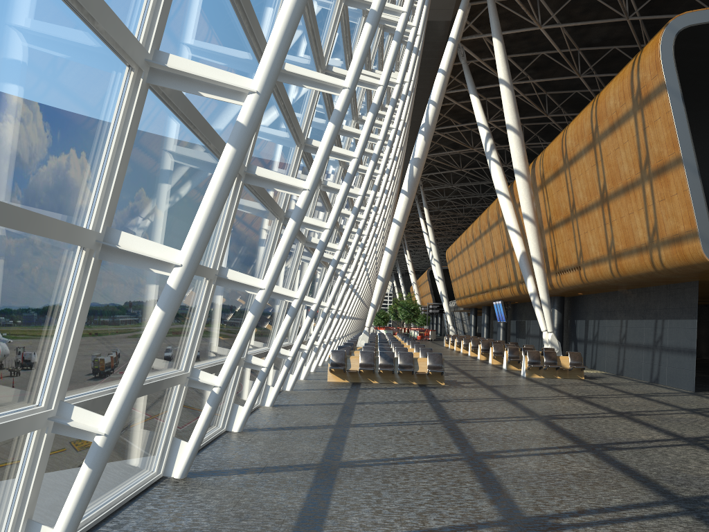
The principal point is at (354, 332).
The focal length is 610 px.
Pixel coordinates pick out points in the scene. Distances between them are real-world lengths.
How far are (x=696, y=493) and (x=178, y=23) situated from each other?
6482 mm

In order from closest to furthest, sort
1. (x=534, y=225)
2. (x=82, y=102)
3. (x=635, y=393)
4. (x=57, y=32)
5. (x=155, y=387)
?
(x=57, y=32) < (x=82, y=102) < (x=155, y=387) < (x=635, y=393) < (x=534, y=225)

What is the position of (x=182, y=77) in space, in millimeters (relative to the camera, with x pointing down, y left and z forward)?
(-1550, 1046, 3711)

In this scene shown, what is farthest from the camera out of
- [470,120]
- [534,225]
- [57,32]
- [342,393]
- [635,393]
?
[470,120]

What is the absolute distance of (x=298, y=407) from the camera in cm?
1184

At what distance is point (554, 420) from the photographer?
36.2ft

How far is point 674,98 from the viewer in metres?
13.0

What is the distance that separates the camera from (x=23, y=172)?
9.63 ft

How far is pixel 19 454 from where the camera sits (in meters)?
3.64

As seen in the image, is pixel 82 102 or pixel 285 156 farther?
pixel 285 156

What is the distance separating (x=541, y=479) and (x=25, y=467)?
17.0ft

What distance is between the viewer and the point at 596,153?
56.3ft

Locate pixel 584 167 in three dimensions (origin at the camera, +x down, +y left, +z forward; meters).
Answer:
(-4.93, -6.87, 18.23)

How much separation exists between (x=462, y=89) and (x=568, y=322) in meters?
15.5

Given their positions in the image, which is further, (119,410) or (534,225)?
(534,225)

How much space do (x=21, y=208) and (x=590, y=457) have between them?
7.28 meters

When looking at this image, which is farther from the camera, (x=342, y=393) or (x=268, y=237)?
(x=342, y=393)

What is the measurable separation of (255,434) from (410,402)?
4867 millimetres

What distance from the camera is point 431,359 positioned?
17.0 m

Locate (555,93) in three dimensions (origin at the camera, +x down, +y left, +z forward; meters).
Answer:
(-16.52, -13.94, 42.30)

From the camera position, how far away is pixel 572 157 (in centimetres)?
1898

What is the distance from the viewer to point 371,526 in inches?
201

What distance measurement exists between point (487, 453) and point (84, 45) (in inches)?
262
